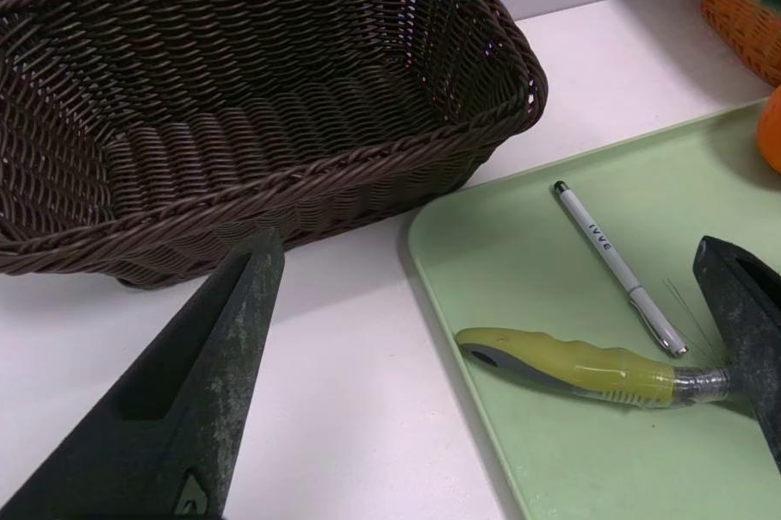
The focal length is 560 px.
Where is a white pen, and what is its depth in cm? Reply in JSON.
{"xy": [617, 265], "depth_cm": 34.7}
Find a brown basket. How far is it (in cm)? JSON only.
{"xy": [151, 170], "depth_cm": 37.7}
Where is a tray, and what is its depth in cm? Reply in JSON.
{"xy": [626, 488], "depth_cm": 28.7}
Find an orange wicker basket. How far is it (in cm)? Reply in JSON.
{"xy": [771, 35], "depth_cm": 41.2}
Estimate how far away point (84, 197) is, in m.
0.339
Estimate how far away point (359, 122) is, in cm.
40.3
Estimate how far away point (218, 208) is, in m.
0.257
